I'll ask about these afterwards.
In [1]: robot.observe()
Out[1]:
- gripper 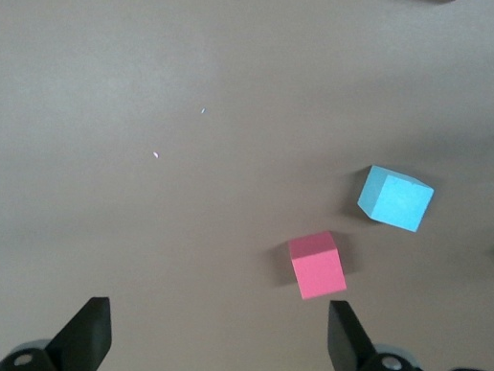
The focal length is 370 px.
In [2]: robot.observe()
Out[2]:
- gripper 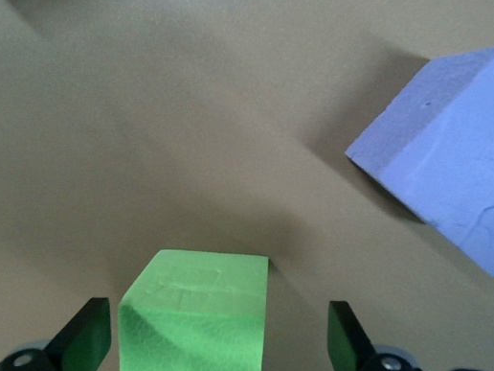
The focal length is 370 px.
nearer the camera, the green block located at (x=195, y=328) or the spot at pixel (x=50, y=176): green block located at (x=195, y=328)
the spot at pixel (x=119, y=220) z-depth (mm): 203
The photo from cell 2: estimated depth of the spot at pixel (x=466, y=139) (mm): 124
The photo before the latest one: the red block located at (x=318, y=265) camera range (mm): 484
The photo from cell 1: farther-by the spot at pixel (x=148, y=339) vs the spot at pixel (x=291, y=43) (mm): 127
